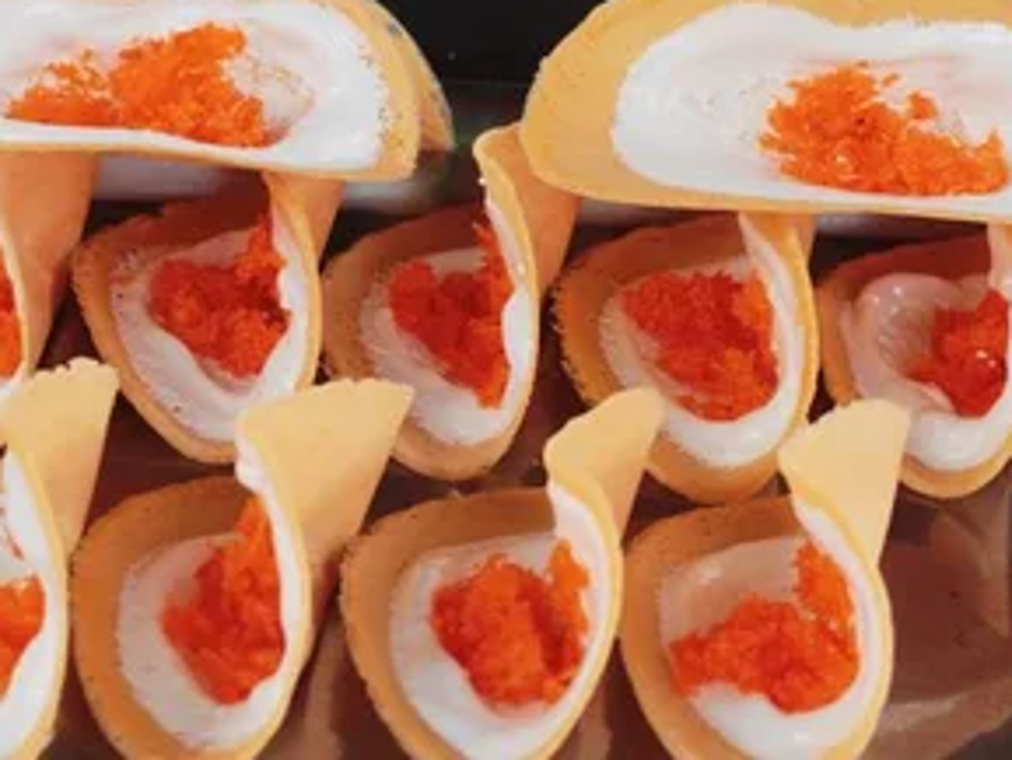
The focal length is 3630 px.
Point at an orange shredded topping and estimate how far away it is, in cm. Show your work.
Pixel: (155, 89)
Edges: (8, 103), (260, 99)
Size in pixels = sqrt((260 - 8)^2 + (103 - 99)^2) = 252 px
Physical size ≈ 4.3 cm
Distance from the camera = focal length * physical size / size in pixels = 3630 * 4.3 / 252 = 61.9 cm
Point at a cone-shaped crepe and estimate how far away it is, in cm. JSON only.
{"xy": [134, 54], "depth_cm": 63.2}
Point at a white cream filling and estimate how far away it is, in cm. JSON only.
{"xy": [68, 26], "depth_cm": 63.7}
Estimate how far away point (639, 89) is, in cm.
65.4
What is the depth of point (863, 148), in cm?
64.3
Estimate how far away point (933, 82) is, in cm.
66.1
